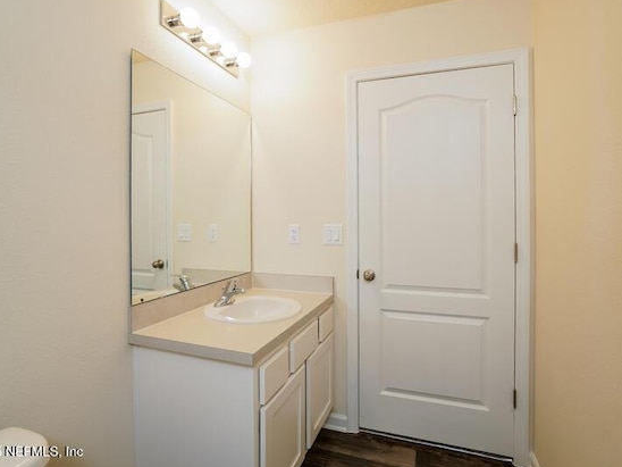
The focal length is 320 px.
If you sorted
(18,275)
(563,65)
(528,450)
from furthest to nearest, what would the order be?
(528,450) → (563,65) → (18,275)

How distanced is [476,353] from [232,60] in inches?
84.0

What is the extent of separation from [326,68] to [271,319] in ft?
4.91

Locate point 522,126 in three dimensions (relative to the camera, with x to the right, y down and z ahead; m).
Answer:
(1.07, -0.54, 1.56)

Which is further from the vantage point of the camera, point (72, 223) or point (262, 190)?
point (262, 190)

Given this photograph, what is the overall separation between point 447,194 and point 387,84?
717 millimetres

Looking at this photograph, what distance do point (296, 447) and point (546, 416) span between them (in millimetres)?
1146

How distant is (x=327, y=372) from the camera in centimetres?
182

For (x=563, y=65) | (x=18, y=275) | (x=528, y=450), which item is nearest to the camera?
(x=18, y=275)

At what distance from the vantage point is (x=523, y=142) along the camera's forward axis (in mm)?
1559

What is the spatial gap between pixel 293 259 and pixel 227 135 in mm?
846

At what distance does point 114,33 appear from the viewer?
1.23m

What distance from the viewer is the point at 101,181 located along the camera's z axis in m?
1.19

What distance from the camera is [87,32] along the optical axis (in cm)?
113

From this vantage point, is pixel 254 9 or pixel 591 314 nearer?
pixel 591 314

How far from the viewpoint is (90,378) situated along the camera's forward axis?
45.5 inches

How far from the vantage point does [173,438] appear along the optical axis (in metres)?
1.25

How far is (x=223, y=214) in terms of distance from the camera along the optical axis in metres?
1.87

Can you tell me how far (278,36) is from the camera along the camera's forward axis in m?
2.02

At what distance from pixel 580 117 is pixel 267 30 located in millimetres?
1762

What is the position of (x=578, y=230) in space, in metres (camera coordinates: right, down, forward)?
(0.95, -0.01, 1.09)

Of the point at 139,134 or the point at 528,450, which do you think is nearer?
the point at 139,134

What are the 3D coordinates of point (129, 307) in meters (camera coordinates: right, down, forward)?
(-0.72, 0.29, 1.30)
